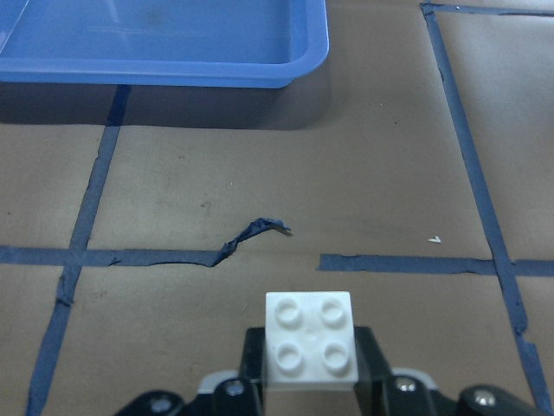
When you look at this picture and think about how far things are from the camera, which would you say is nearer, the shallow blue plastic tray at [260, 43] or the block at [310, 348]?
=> the block
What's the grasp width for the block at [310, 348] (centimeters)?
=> 3.1 cm
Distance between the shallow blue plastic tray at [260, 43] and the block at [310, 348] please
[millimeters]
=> 253 mm
